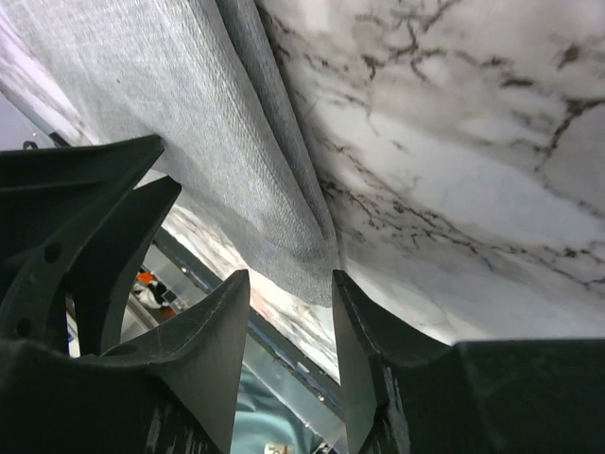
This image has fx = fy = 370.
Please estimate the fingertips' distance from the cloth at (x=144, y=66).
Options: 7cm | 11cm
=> 11cm
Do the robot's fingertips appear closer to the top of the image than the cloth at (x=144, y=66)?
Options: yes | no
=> no
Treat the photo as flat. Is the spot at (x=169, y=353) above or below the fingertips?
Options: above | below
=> below
